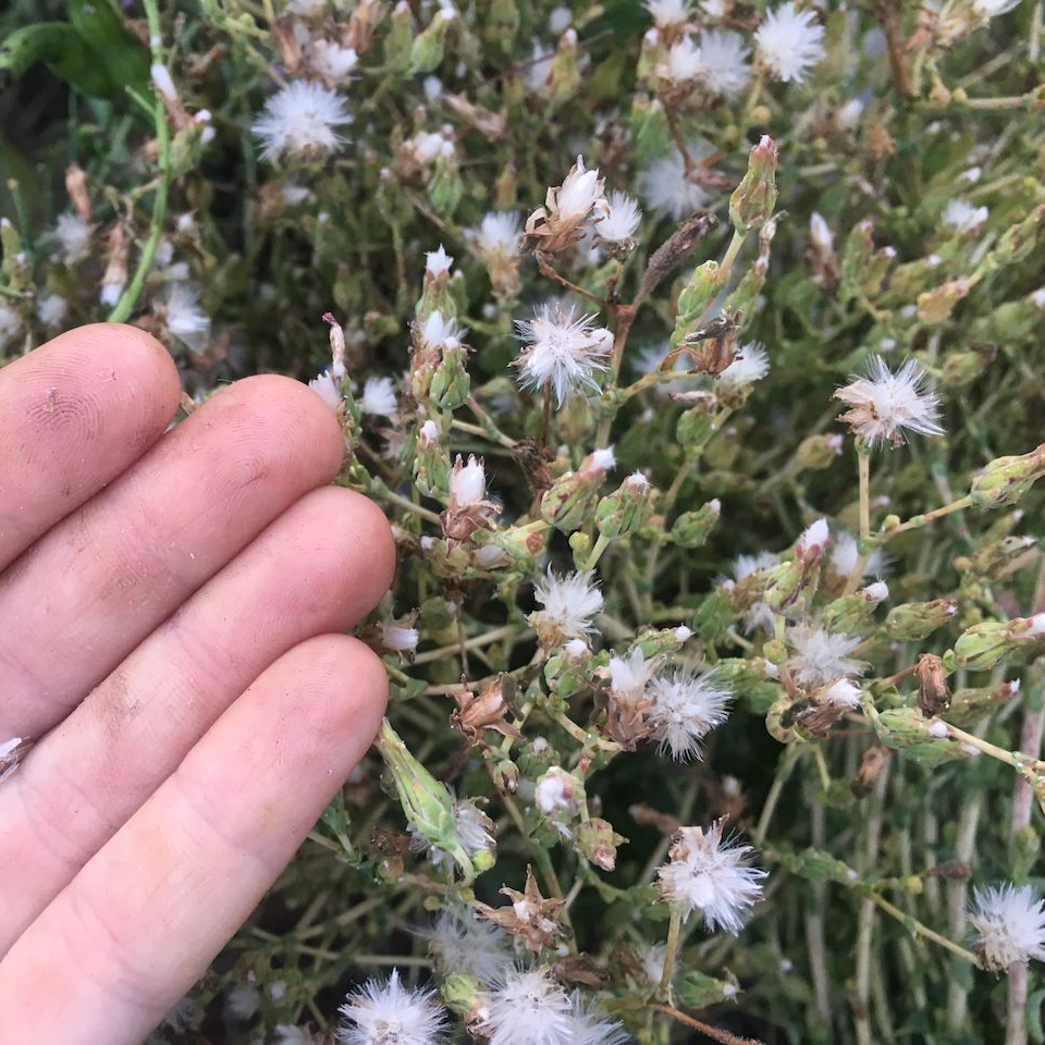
1. How much distance lies between the white fluffy seed head located at x=712, y=876 and the dried flower head located at x=561, y=349, point to point? [m] Answer in a sentence.
The white fluffy seed head located at x=712, y=876 and the dried flower head located at x=561, y=349 are 0.076 m apart.
2. So how far away from us is the green seed pod located at x=423, y=799 in this picture? [m] Answer in a sentence.
The camera's distance to the green seed pod located at x=423, y=799 comes out to 0.208 m.
3. What distance separates the white fluffy seed head located at x=712, y=876 from the camera? [m] Answer in a sentence.
The distance from the camera to the white fluffy seed head located at x=712, y=876 is 0.214 m.
4. Give me the depth of the dried flower head located at x=561, y=349. [m] Answer in a sentence.
The distance from the camera to the dried flower head located at x=561, y=349 is 0.220 m.
5. what's the real distance the point at x=133, y=790 to the green seed pod located at x=423, y=799
[m] Reply in plain English.
Straight-line distance, the point at x=133, y=790 to the green seed pod located at x=423, y=799: 0.051 m.
6. 0.1 m: is the point at x=341, y=599 farther than that from the camera? Return a boolean.
true
7. What's the camera depth reading for the point at x=278, y=203? [m] Answer in a sentence.
From where the picture was taken, the point at x=278, y=203 is about 0.272 m away.
8. What depth does the camera see the point at x=582, y=680 at? [m] Answer in a sentence.
Looking through the camera, the point at x=582, y=680 is about 0.215 m away.
